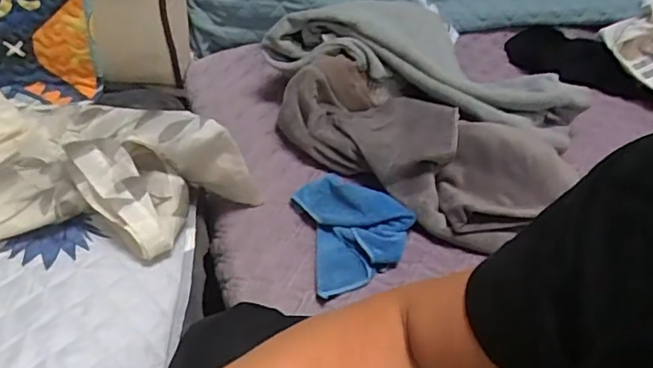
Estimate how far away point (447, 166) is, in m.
0.707
